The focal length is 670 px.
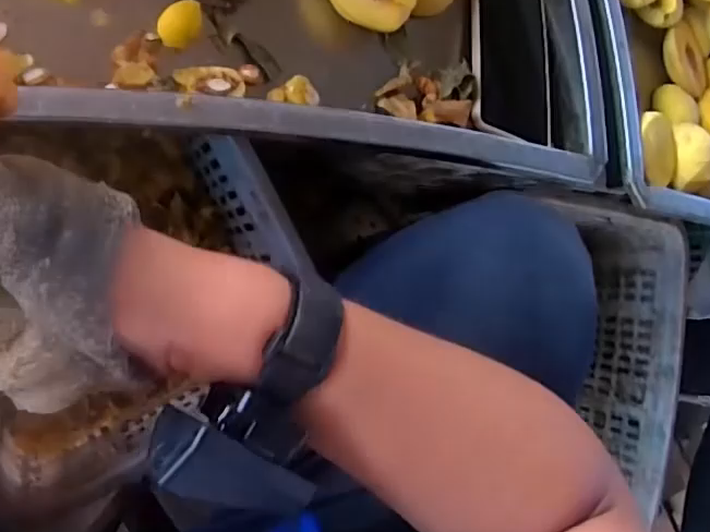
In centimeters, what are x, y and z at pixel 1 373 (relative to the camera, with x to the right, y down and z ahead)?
(-13.3, 4.1, 22.7)

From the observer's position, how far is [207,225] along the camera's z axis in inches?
28.57

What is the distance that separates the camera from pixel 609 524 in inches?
12.76

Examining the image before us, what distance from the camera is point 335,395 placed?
277 mm

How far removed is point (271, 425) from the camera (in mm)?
257

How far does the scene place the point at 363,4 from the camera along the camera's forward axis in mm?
474

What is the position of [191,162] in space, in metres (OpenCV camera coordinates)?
(-0.174, -0.113, 0.714)

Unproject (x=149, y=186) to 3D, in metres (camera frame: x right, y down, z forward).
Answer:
(-0.207, -0.082, 0.659)

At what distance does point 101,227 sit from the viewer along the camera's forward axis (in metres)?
0.220

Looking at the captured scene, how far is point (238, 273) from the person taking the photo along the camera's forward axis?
259 mm

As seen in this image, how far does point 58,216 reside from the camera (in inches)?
8.27

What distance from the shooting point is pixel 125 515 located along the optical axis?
570 mm
